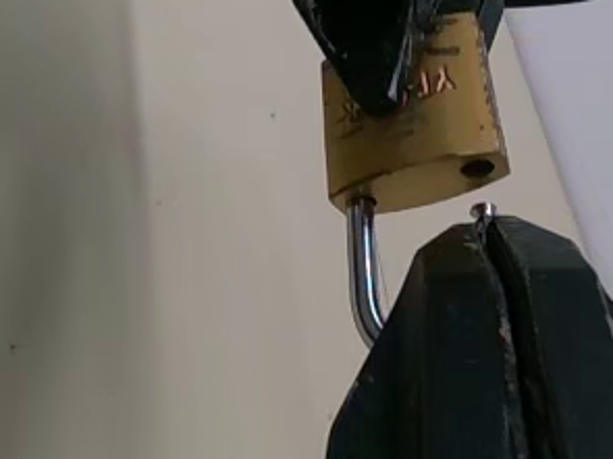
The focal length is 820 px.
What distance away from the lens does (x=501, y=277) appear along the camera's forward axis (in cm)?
8.0

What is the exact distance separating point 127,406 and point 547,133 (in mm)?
609

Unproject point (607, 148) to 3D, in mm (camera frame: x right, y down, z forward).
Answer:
(277, -74, 727)

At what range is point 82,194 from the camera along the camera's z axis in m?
0.253

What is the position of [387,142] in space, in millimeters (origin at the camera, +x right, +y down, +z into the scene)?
(11, -12, 108)

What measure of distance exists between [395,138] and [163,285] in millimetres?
170

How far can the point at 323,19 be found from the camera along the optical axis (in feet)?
0.350

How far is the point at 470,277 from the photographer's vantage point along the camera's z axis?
0.078m

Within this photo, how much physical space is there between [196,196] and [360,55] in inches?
7.82

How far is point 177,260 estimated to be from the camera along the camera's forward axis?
0.901 feet

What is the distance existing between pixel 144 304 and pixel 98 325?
0.067ft

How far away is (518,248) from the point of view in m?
0.082

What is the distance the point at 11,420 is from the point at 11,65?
0.108 m

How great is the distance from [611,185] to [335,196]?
0.669 metres

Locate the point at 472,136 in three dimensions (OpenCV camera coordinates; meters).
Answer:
(0.022, -0.012, 0.105)

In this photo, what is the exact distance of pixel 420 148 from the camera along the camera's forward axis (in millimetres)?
106

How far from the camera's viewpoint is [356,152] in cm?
11.0

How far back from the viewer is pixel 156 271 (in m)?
0.265

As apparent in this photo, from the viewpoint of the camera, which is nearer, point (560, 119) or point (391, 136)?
point (391, 136)
